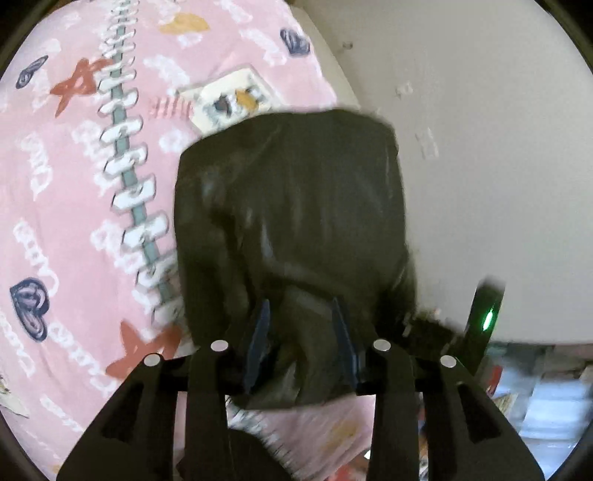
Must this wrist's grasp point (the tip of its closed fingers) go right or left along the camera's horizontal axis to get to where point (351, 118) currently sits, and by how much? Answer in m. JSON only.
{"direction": "right", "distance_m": 0.071}

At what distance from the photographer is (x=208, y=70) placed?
0.319 meters

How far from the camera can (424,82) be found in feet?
2.809

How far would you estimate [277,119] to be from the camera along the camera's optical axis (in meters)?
0.227

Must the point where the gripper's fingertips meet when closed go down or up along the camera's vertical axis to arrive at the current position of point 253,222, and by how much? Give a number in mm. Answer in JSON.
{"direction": "up", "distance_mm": 56}

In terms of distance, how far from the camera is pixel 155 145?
0.282 m

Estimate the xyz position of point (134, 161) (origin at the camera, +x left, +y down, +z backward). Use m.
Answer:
(0.250, -0.132, -0.267)

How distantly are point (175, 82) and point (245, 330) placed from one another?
444 mm

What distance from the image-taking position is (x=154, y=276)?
280 mm

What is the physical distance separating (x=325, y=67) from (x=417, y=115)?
0.674 m

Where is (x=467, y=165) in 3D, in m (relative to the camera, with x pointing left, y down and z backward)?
(-0.894, -0.427, -0.889)

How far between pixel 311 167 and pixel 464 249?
129.0 cm

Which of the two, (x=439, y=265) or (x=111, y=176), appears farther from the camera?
(x=439, y=265)

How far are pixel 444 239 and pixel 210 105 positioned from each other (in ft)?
4.453

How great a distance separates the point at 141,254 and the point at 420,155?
1360 mm

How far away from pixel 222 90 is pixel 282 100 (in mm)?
124

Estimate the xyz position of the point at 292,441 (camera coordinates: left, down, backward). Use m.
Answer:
(0.011, 0.435, -0.372)

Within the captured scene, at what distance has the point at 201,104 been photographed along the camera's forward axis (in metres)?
0.316

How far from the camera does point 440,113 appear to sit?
2.886ft

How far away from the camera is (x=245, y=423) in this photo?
33.0 centimetres

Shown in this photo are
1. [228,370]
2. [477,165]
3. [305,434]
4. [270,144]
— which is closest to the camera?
[228,370]

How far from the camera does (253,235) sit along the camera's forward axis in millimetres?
194

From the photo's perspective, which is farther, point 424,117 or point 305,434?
point 424,117

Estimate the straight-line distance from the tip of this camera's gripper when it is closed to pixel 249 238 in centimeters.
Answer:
8.7

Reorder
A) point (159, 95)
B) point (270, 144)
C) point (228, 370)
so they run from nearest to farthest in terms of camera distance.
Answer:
point (228, 370) → point (270, 144) → point (159, 95)

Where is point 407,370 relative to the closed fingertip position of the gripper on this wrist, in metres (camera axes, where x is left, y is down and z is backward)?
(-0.036, 0.005, 0.071)

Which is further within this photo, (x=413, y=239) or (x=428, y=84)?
(x=413, y=239)
